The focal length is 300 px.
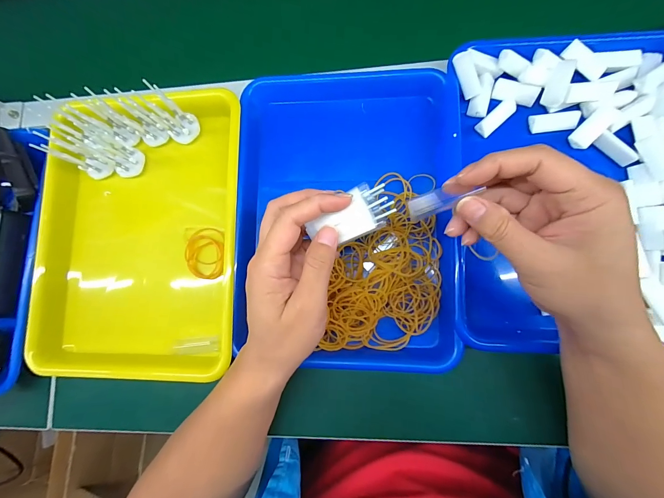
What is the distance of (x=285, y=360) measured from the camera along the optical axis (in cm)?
24.1

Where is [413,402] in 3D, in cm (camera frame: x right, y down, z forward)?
(10.0, 18.9, 36.8)

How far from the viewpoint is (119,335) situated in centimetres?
43.2

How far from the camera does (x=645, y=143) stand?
0.314 metres

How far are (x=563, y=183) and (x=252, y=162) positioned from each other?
0.301 m

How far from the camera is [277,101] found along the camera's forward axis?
366 mm

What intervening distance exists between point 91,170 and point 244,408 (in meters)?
0.345

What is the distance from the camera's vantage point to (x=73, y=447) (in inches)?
26.40

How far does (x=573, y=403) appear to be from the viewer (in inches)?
10.71

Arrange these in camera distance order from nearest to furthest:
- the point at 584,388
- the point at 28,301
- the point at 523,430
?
the point at 584,388, the point at 523,430, the point at 28,301

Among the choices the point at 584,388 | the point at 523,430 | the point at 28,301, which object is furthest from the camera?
the point at 28,301

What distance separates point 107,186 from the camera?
0.415 metres

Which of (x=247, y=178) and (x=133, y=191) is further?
(x=133, y=191)

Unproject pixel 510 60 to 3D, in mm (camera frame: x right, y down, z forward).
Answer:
(194, -206, 327)

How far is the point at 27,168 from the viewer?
379mm

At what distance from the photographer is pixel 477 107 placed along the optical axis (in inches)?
13.38

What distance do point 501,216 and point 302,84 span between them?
11.09 inches

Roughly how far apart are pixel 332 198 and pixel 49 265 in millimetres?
377

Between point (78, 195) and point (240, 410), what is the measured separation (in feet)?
1.164

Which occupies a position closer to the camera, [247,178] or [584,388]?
[584,388]

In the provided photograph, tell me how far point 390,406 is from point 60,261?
1.475ft

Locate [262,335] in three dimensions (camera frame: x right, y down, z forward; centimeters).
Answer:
(-5.4, 6.7, 23.3)

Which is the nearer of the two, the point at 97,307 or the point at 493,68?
the point at 493,68
